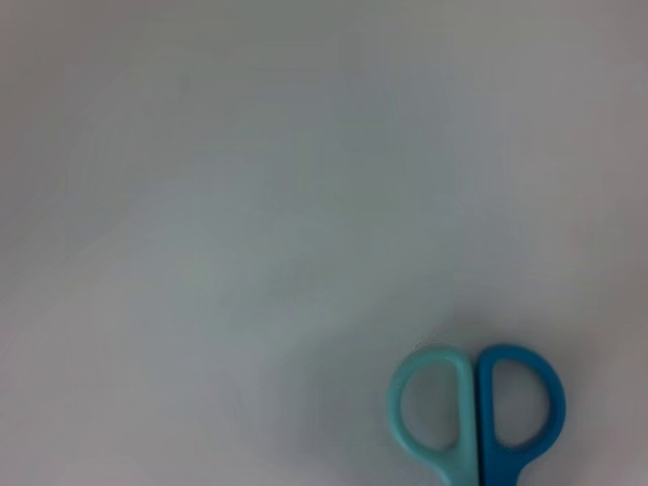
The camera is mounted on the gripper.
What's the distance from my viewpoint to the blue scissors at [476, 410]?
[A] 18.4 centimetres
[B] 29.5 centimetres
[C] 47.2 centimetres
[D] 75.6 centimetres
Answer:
A
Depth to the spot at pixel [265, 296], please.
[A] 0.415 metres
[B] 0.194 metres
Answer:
B
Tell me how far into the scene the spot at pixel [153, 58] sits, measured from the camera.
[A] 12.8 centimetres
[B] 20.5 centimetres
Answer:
B
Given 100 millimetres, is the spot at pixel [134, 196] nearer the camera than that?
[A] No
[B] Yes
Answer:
A
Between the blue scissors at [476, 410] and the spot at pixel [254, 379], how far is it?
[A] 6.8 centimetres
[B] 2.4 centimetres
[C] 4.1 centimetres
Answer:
A
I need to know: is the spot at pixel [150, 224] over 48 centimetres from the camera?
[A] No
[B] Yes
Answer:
A
